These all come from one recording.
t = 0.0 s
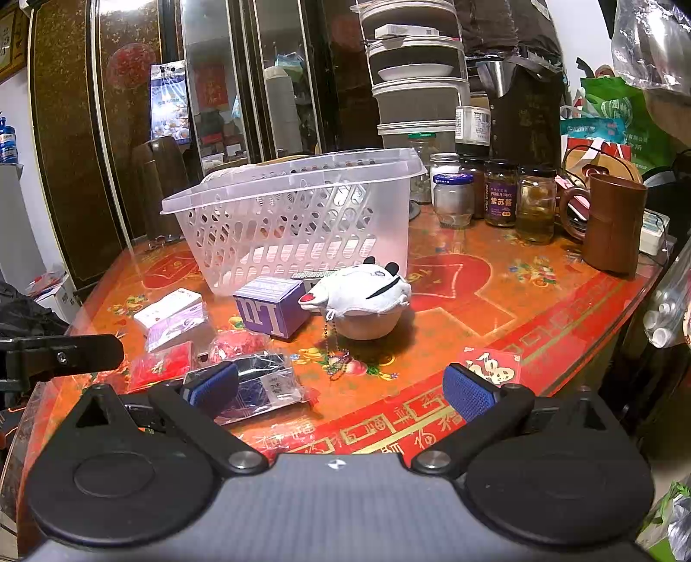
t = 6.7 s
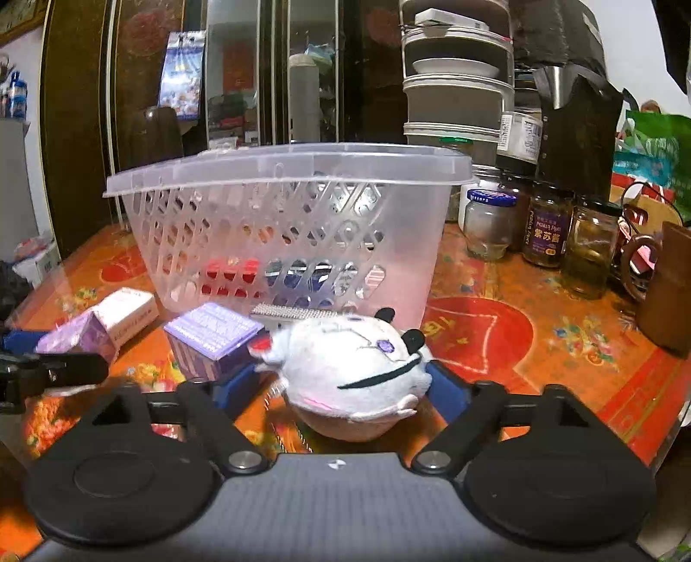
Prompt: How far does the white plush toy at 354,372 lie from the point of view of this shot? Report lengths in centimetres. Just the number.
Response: 11.4

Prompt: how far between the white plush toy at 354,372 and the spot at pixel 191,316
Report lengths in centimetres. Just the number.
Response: 12.2

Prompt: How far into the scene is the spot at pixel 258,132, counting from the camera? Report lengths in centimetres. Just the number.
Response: 110.1

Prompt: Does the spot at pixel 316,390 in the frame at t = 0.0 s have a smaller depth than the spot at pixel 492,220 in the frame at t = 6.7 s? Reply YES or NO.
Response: YES

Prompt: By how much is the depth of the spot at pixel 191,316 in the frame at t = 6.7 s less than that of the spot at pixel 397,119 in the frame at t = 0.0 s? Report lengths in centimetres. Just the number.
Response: 47.3

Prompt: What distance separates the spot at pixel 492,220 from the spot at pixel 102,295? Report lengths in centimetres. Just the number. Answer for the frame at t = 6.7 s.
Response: 47.1

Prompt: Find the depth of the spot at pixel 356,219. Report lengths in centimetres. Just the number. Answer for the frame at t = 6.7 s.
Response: 17.2

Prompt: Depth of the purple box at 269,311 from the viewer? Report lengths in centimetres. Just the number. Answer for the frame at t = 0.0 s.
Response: 26.7

